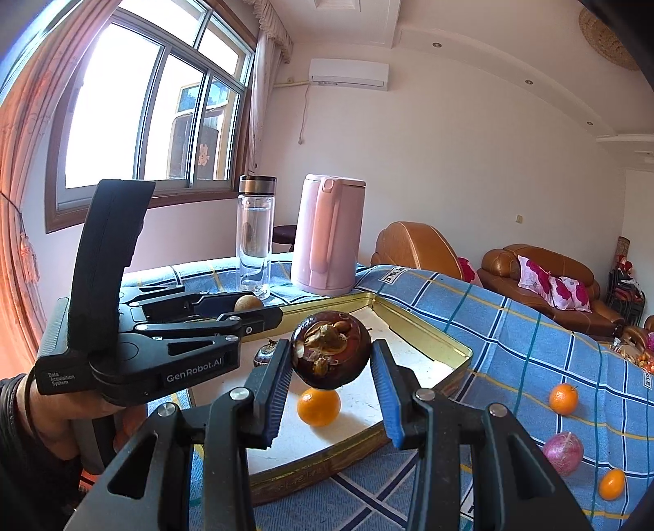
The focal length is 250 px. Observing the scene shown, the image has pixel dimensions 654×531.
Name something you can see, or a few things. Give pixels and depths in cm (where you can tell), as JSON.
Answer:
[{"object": "dark mangosteen", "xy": [331, 354], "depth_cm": 10.7}, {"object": "pinkish-purple fruit", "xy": [563, 451]}, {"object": "orange", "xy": [318, 407], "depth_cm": 18.9}]

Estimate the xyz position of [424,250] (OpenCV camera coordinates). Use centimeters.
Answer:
(52.2, -16.9, 130.5)

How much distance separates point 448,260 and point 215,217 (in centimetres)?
163.9

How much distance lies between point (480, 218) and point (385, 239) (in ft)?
4.28

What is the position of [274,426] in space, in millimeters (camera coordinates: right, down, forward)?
(-19, 50, 75)

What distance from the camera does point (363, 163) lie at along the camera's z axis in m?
2.30

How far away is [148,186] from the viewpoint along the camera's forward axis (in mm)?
81

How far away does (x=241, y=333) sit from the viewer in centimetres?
15.4

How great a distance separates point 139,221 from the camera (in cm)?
8.2

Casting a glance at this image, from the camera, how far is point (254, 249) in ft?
1.35

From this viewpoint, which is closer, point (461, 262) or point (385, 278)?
point (385, 278)

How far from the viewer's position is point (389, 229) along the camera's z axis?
5.956ft

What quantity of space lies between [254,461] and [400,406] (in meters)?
0.15

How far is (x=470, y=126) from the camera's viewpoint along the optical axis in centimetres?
198.2

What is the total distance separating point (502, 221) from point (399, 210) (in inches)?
48.24

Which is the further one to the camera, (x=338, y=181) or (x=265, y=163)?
(x=265, y=163)

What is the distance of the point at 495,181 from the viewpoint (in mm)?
2136

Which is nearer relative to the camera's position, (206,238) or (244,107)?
(206,238)
